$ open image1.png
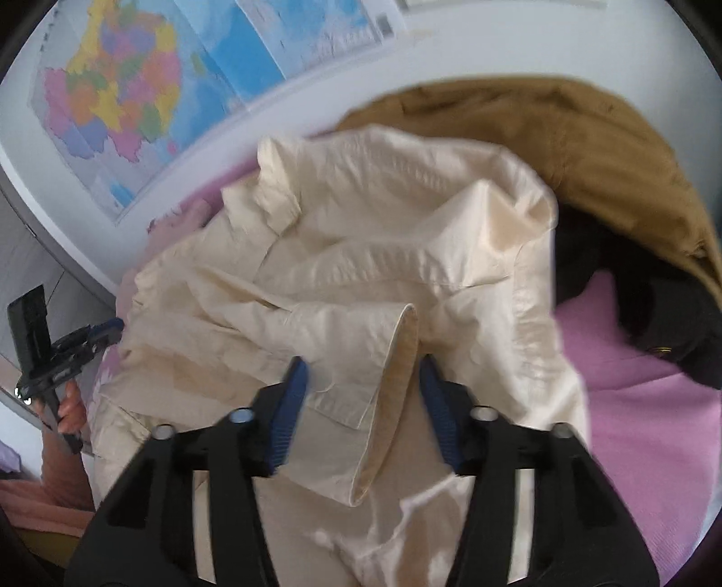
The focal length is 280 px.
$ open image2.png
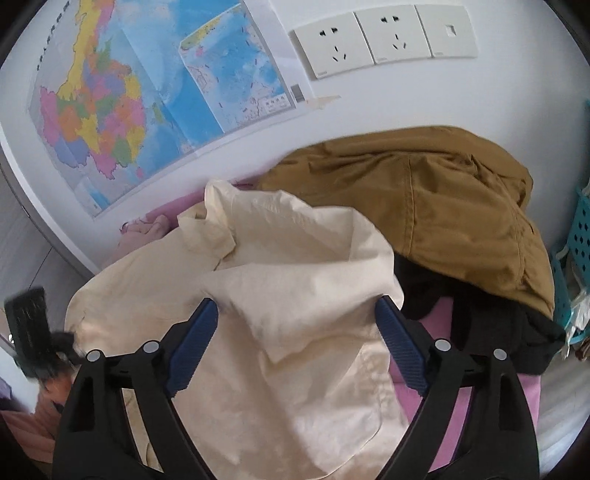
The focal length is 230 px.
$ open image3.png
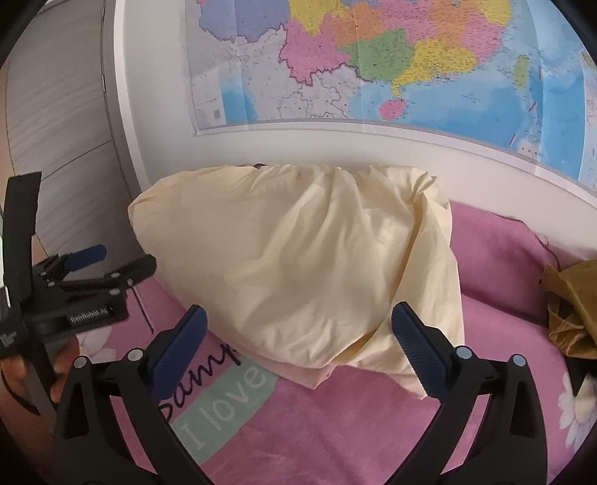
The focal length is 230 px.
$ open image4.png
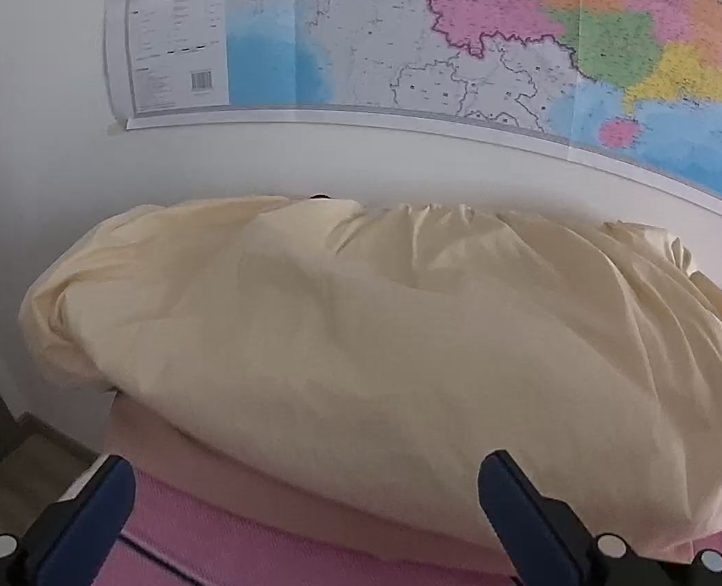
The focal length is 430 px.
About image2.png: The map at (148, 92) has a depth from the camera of 30cm.
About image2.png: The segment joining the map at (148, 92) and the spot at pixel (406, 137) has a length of 45cm.
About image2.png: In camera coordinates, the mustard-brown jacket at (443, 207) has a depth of 16cm.
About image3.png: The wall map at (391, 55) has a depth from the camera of 20cm.
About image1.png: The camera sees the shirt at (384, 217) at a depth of 20cm.
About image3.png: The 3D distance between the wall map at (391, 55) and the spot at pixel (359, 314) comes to 29cm.
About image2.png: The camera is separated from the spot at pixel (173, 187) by 47cm.
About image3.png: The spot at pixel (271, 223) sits 19cm from the camera.
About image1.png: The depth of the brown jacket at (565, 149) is 11cm.
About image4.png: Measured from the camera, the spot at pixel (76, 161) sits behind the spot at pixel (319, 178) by 8cm.
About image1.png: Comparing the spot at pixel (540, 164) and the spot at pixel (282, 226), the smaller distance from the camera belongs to the spot at pixel (540, 164).
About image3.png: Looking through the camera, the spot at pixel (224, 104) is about 42cm away.
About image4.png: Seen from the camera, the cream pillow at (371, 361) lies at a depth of 16cm.
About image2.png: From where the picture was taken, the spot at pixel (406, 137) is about 26cm away.
